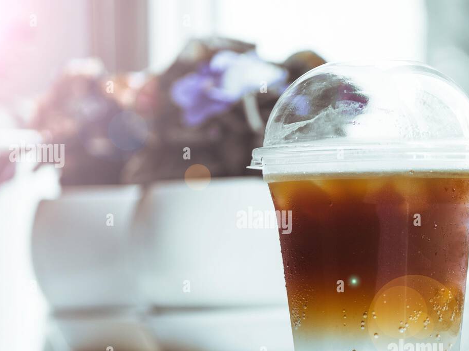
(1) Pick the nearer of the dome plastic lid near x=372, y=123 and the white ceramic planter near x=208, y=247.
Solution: dome plastic lid
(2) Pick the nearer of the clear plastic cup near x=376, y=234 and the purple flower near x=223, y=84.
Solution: clear plastic cup
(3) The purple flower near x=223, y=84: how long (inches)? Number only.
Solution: 2.5
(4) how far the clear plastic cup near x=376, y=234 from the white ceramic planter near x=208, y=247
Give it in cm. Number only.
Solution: 18.4
